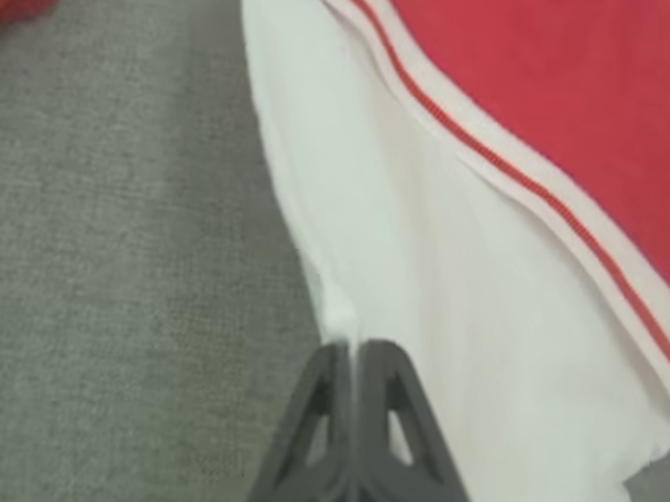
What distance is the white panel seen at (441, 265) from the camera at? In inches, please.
6.3
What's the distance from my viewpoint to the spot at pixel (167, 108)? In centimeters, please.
20.7
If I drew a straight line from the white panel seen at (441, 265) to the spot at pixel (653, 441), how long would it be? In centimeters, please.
7.2
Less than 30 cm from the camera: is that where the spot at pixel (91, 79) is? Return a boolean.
true
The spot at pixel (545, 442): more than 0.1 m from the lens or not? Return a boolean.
true
